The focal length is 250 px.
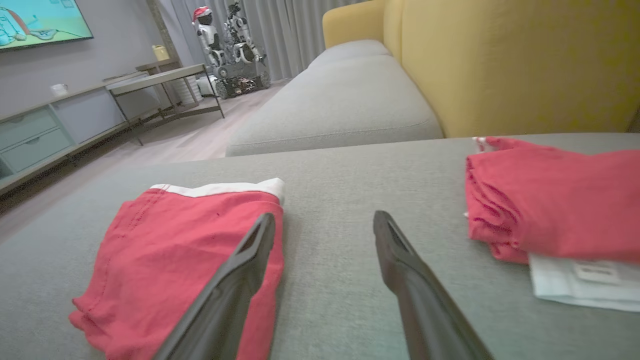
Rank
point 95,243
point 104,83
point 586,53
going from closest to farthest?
point 95,243 < point 586,53 < point 104,83

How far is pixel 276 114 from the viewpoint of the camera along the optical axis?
0.684 meters

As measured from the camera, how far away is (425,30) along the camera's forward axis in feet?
2.480

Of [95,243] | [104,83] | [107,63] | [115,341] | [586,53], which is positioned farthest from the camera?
[107,63]

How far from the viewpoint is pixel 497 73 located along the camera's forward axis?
41.7 cm

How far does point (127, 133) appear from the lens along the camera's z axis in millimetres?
2529

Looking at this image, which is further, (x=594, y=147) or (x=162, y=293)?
(x=594, y=147)

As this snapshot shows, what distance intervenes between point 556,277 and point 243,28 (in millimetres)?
3656

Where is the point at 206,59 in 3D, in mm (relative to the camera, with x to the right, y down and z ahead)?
(-1595, -1968, 3395)

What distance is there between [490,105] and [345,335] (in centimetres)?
49.4

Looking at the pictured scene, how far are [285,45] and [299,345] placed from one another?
3.875 meters

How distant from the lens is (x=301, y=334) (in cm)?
16.4

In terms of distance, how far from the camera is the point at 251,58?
3.064 meters

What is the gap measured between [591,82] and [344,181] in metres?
0.465

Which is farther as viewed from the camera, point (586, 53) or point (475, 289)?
point (586, 53)

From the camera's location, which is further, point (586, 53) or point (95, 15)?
point (95, 15)

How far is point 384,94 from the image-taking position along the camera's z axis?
2.217 feet

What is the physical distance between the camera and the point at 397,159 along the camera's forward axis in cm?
32.7

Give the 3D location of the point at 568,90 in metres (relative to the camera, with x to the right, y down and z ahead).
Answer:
(0.419, -0.187, 0.398)

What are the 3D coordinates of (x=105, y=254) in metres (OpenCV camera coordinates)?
(-0.178, 0.045, 0.199)

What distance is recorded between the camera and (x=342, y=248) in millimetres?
213

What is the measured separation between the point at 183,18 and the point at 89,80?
1.696 m

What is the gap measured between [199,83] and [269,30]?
1163 millimetres
